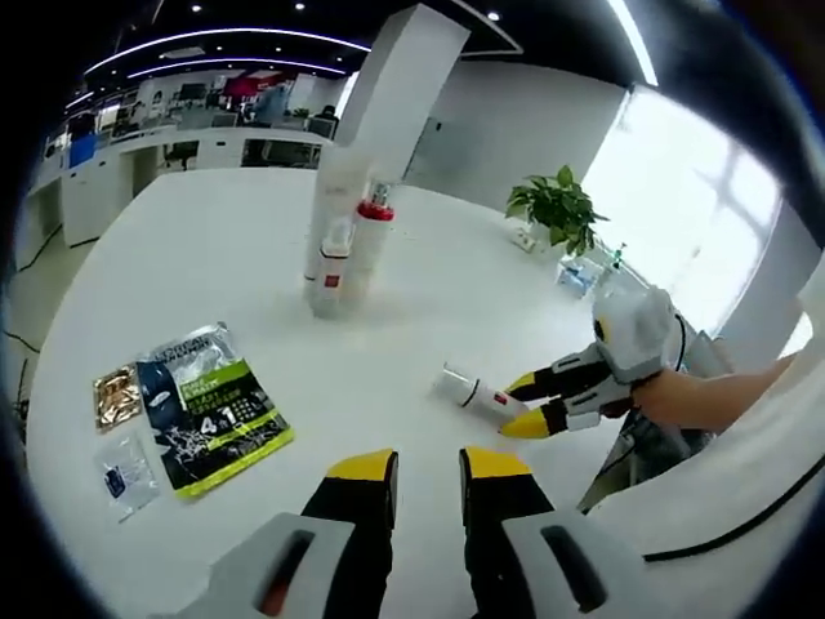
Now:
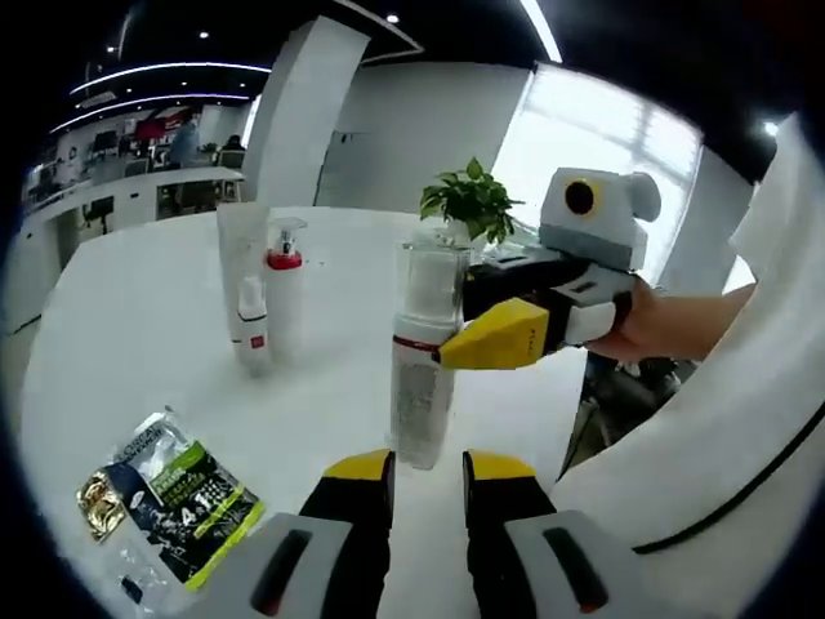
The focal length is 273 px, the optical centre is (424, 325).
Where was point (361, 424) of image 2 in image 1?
[415, 385]
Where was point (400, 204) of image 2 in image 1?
[487, 198]
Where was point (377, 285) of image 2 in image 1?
[455, 265]
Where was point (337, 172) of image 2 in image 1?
[428, 157]
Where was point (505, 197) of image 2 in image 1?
[591, 211]
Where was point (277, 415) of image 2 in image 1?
[334, 355]
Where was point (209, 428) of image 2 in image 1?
[260, 352]
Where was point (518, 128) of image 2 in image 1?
[611, 145]
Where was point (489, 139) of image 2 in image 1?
[582, 151]
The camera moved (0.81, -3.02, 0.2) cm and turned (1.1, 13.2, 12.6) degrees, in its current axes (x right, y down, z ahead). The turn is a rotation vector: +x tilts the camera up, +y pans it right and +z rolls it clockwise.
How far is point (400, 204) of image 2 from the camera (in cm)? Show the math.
In image 1: (487, 198)
Lens distortion: too large to triangulate
Estimated depth: about 276.5 cm
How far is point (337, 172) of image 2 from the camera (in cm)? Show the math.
In image 1: (428, 157)
Lens distortion: too large to triangulate
Estimated depth: about 299.7 cm
